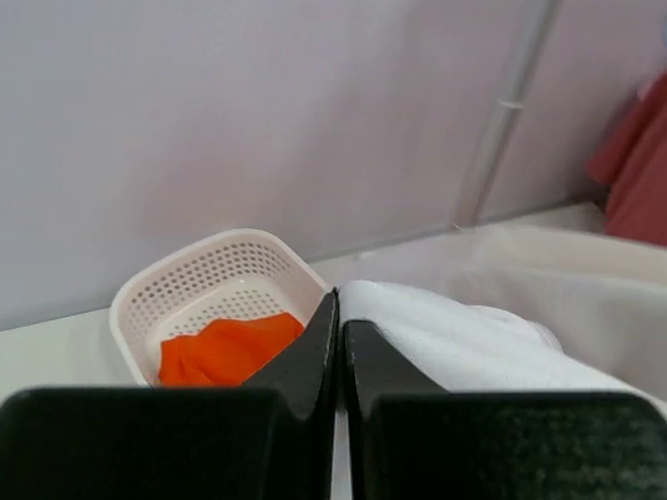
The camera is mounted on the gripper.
[request] Find an orange cloth and give the pixel.
[reply] (x=223, y=347)
[request] What distance separates point (x=537, y=101) from the camera? Use inches.
[reply] about 27.5 inches
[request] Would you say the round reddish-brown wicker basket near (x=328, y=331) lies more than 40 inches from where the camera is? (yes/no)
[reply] not in the image
